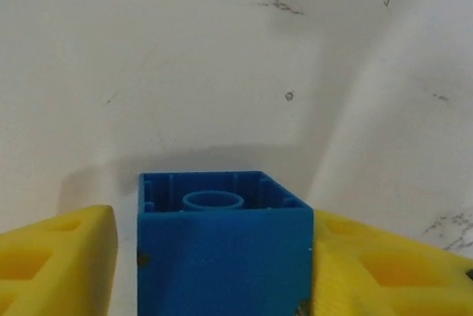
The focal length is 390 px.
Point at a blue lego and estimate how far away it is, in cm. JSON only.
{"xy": [224, 261], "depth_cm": 7.0}
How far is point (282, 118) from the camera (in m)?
0.102
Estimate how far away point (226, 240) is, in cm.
7.0
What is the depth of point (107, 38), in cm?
9.4
